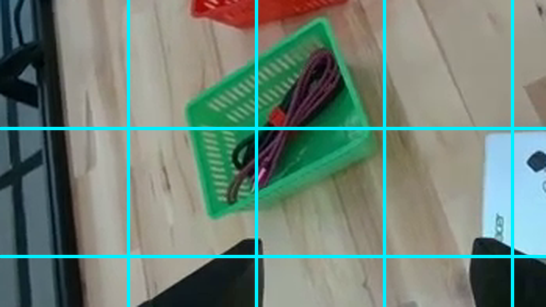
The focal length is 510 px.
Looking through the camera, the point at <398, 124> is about 40.2 cm away.
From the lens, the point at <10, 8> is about 271.5 cm away.
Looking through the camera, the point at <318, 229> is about 42.1 cm away.
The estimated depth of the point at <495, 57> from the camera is 36.9 cm.
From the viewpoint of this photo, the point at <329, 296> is 40.0 cm away.
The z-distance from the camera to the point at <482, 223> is 33.3 cm.
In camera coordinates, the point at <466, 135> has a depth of 36.7 cm.
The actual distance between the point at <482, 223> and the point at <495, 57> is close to 12.8 cm.
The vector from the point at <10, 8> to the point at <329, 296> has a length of 281.0 cm.
